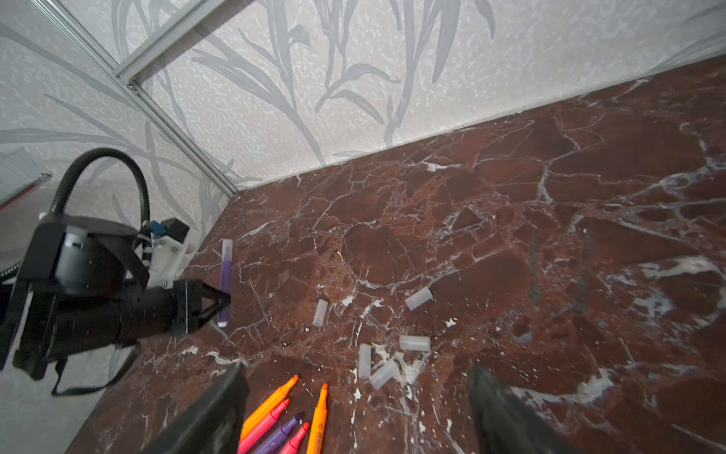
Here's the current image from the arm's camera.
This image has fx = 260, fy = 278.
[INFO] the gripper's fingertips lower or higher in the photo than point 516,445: Higher
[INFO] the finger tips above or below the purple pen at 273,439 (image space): Above
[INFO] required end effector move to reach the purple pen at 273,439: Left: 102 mm, down: 271 mm and forward: 111 mm
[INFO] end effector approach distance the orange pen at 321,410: 124 mm
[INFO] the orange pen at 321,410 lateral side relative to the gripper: Left
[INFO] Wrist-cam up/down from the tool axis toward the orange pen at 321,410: Down
